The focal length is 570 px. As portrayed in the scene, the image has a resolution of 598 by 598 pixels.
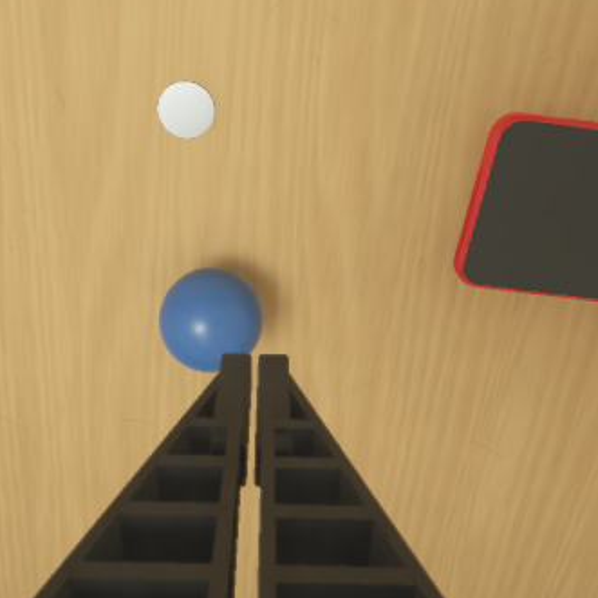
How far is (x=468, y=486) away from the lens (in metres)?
0.316

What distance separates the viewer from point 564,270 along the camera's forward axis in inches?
9.73

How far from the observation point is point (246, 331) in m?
0.220

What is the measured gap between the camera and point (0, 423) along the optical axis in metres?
0.281

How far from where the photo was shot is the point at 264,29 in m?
0.200

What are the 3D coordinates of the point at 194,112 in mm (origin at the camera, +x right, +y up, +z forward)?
(-41, 72, 211)

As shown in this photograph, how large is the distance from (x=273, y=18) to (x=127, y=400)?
0.614ft

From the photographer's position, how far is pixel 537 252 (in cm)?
24.2

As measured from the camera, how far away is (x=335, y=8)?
0.648 ft

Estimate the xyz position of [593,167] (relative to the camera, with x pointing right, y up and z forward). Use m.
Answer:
(0.116, 0.053, 0.225)

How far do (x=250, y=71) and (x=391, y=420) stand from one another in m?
0.180

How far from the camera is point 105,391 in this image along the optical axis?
27.5cm
